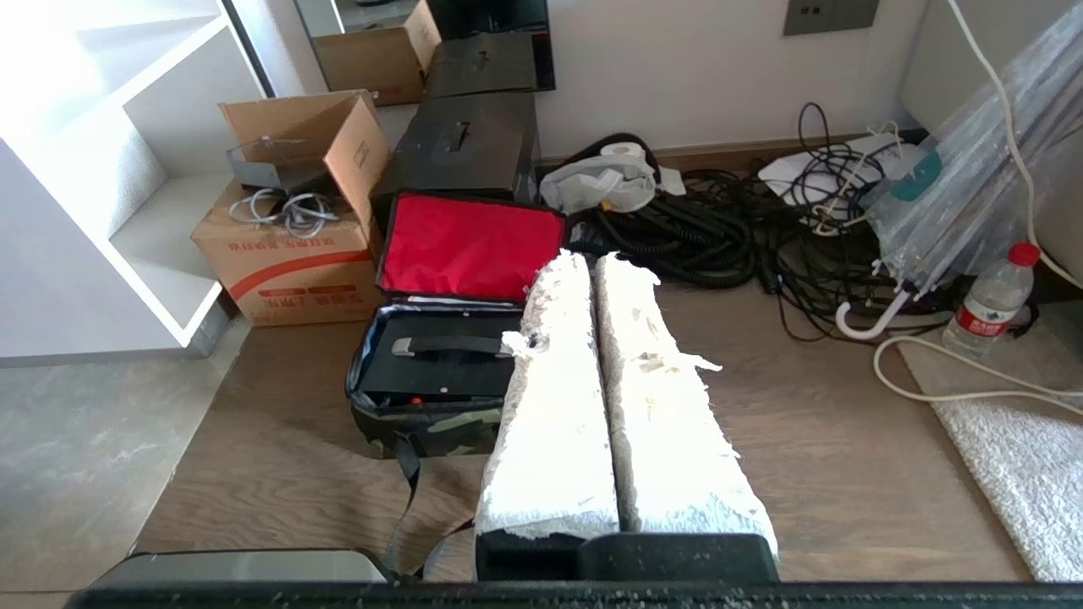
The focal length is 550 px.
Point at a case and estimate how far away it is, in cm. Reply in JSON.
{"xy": [468, 248], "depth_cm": 89.0}
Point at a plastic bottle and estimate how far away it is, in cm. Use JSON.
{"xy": [998, 294], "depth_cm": 78.6}
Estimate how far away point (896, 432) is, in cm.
79.7
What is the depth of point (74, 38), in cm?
103.6
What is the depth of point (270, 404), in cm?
95.8
